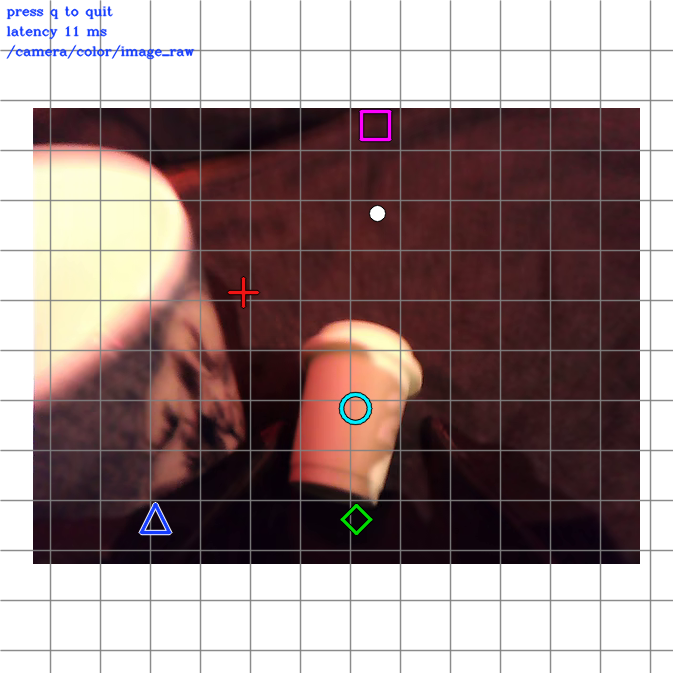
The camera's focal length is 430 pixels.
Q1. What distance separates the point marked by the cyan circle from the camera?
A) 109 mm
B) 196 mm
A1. A

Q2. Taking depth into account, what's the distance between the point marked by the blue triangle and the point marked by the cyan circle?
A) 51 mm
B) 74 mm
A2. A

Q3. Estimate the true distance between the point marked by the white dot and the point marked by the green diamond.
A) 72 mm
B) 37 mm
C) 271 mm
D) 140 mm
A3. D

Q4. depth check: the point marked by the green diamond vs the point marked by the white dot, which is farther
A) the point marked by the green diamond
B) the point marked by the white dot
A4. B

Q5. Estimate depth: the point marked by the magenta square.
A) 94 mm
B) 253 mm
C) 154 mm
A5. B

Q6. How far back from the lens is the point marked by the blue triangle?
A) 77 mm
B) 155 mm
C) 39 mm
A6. A

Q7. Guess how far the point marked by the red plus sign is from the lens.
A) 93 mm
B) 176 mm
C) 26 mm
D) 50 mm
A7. B

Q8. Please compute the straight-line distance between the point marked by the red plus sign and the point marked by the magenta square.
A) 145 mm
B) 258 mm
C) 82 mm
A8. A

